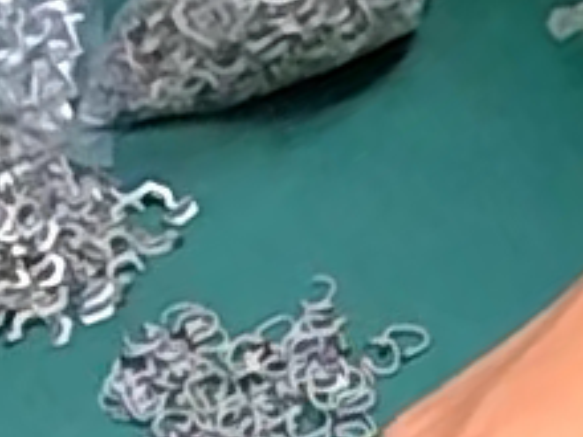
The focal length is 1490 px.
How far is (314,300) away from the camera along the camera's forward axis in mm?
409

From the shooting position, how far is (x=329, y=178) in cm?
44.4

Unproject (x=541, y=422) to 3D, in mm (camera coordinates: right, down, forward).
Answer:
(46, 37, 275)

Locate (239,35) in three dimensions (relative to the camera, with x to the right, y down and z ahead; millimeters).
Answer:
(-16, -55, 449)

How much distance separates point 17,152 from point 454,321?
147mm

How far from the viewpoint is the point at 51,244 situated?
1.406 ft

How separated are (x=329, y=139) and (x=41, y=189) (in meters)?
0.088

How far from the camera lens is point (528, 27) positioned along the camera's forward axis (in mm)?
482

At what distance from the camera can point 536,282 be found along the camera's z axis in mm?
406

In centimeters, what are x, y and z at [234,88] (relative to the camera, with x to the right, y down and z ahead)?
(-1.8, -4.0, 46.2)

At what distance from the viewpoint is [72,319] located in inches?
16.49

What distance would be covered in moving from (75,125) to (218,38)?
5.7 centimetres

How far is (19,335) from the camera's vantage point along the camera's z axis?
42.0 cm

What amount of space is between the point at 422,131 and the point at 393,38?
3.4cm

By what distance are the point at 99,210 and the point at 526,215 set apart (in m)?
0.125

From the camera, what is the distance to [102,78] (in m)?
0.469

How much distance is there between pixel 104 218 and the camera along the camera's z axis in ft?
1.441
